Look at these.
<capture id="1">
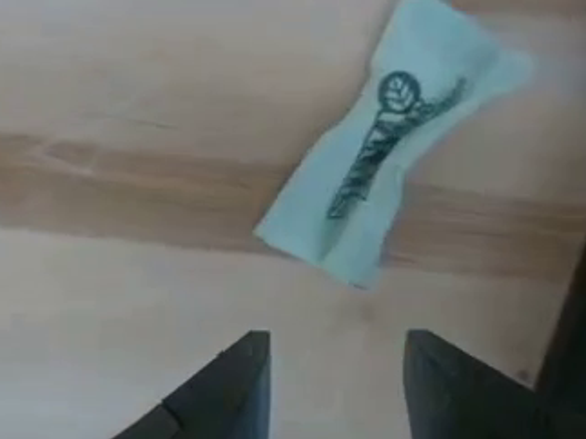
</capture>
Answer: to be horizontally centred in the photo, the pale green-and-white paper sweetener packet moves left.
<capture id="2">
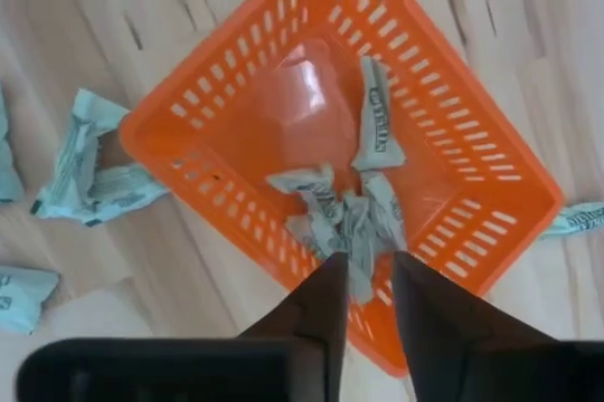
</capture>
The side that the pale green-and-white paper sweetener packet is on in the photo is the left.
